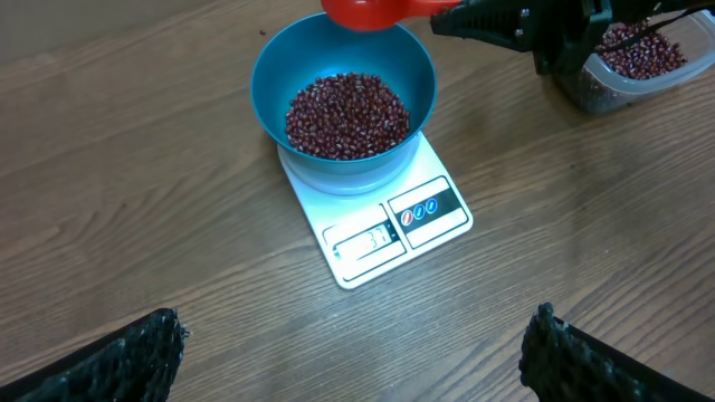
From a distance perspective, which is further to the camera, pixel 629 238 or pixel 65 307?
pixel 629 238

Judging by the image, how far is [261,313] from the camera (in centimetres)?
34.9

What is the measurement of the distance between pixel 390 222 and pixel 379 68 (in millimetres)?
167

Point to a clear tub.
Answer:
[609, 99]

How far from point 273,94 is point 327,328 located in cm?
23.3

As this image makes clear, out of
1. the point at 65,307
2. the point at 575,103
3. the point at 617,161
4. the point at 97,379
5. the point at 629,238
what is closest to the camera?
the point at 97,379

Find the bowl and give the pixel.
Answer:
[274,77]

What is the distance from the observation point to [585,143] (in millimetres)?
421

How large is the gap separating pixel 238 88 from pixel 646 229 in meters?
0.49

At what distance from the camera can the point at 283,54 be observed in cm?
35.4

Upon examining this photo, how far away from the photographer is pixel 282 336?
0.34 m

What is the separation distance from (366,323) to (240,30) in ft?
1.33

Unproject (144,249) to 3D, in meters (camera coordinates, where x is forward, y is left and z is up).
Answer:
(0.371, 0.221, -0.049)

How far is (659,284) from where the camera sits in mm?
362

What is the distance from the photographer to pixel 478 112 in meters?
0.44

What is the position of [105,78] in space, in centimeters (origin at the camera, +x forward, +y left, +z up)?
(45.3, 32.0, 15.5)

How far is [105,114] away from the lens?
1.422 feet

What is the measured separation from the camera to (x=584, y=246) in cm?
37.6

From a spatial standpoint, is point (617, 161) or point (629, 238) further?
point (617, 161)

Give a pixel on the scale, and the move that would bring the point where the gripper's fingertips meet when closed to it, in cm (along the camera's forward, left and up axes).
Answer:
[380,228], offset (26.6, -2.2, 0.7)
